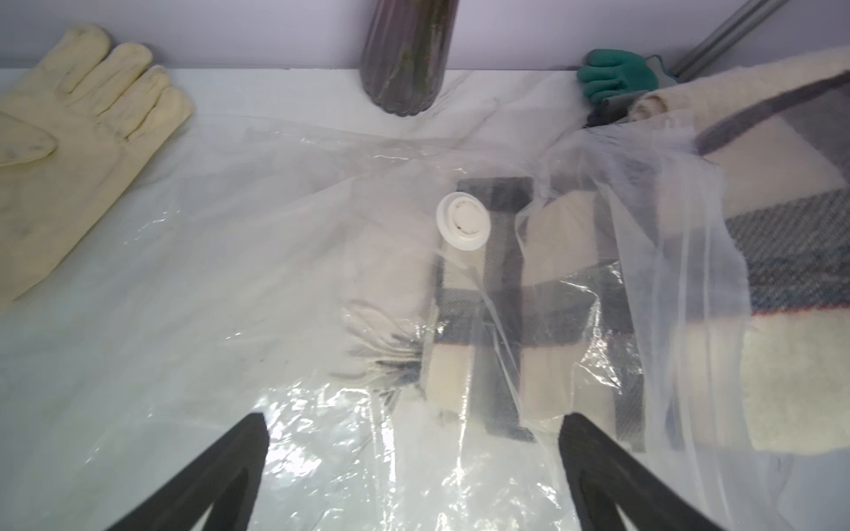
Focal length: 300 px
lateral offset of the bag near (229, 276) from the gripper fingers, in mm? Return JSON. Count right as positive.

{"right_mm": -176}

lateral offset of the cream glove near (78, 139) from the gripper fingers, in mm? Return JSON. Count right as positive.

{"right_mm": -309}

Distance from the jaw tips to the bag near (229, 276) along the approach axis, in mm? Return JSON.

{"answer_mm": 175}

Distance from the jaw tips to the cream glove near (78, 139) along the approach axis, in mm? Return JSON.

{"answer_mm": 222}

